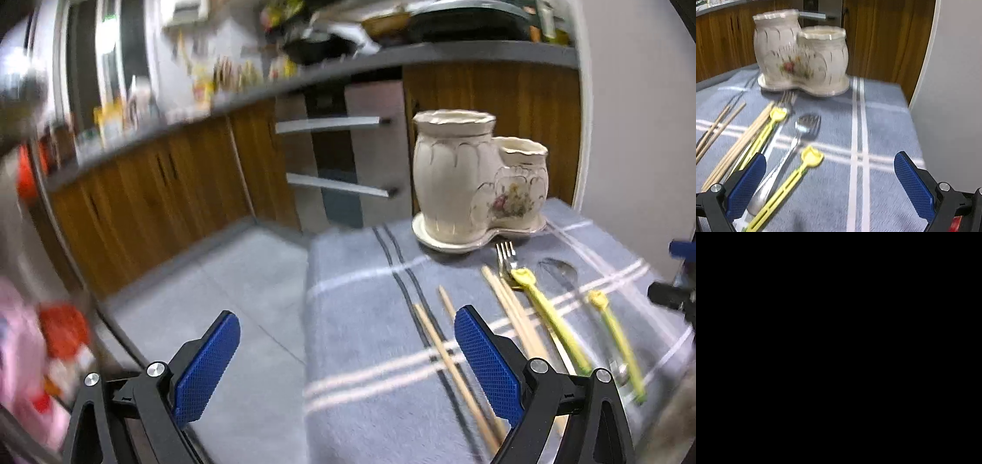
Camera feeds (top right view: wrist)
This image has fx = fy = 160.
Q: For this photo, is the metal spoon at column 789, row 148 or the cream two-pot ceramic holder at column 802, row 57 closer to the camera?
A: The nearer one is the metal spoon.
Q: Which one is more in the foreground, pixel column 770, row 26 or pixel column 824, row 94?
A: The closer one is pixel column 770, row 26.
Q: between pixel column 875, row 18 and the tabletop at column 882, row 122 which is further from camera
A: The more distant is pixel column 875, row 18.
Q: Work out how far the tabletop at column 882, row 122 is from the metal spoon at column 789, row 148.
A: It comes to 0.152 m.
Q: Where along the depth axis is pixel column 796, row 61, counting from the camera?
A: Maybe 0.244 m.
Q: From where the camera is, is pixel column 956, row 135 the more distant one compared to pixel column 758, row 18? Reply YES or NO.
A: YES
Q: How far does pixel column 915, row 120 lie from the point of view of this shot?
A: The camera is 0.338 m from pixel column 915, row 120.
